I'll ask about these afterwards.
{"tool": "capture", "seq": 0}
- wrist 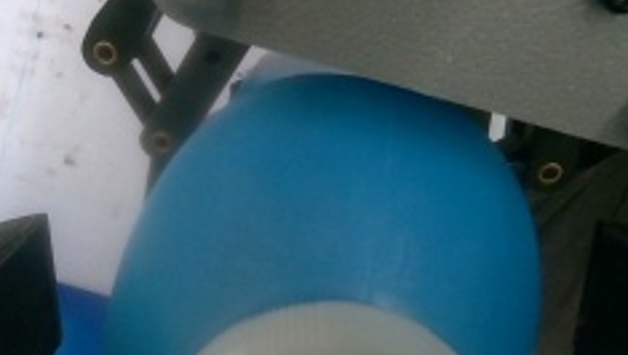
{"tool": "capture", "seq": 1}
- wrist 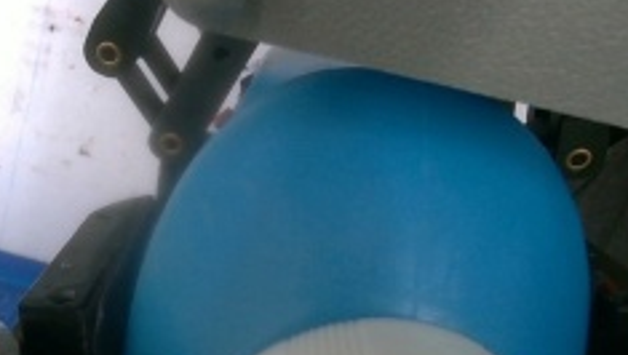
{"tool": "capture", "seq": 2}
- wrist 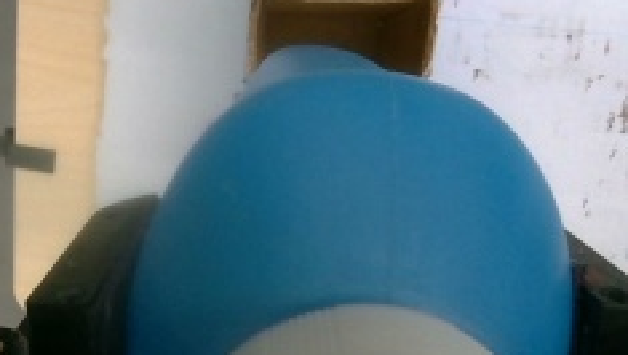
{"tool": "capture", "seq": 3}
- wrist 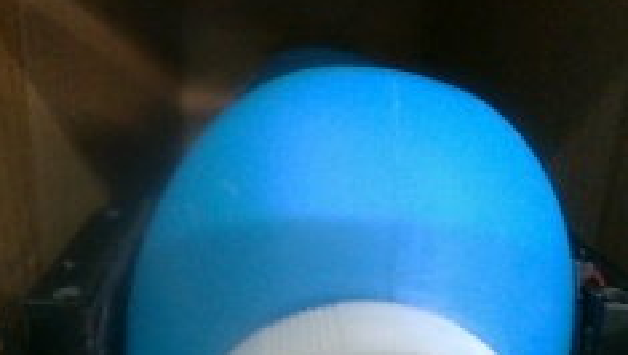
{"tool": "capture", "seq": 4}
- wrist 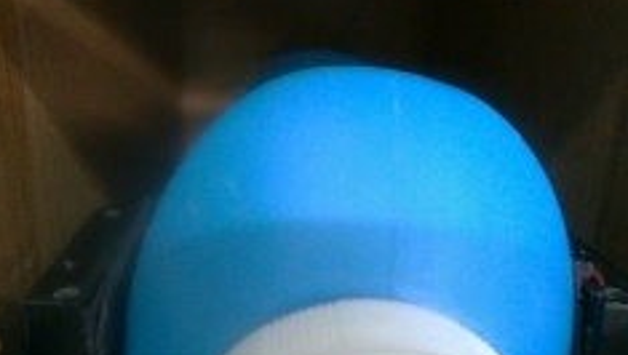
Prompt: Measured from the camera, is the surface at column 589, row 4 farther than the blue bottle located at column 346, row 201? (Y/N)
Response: Y

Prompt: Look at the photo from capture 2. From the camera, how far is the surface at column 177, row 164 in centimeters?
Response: Maybe 49.7 cm.

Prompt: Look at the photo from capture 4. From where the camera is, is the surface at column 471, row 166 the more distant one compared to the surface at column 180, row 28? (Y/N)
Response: N

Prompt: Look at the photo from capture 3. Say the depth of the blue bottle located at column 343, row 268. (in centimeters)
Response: It's roughly 6.0 cm from the lens.

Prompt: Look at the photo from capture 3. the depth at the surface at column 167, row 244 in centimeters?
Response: The depth is 6.5 cm.

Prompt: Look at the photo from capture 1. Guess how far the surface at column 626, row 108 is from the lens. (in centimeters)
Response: Roughly 6.8 cm from the viewpoint.

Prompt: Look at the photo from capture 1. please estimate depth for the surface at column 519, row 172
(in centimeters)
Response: Estimated at 8.1 cm.

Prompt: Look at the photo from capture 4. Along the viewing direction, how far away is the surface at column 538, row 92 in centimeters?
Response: Depth: 10.7 cm.

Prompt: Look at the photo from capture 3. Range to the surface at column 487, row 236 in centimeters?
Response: Roughly 6.4 cm.

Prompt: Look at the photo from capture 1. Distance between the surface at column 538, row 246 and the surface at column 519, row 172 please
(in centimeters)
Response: 1.0 cm or so.

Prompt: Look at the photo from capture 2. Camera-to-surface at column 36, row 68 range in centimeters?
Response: Its depth is about 49.0 cm.

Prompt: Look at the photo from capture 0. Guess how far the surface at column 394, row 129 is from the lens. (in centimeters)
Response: About 8.6 cm.

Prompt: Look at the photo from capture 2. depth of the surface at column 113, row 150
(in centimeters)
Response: I'd estimate 49.3 cm.

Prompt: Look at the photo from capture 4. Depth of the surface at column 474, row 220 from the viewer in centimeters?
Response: The depth is 6.3 cm.

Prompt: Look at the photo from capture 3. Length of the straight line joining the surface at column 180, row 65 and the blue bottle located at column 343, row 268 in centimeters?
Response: Estimated: 16.9 cm.

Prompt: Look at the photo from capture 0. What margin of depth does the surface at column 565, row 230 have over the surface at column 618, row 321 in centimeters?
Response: About 39.1 cm further away.

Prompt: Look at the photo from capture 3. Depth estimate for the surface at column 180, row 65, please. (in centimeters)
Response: I'd estimate 21.2 cm.

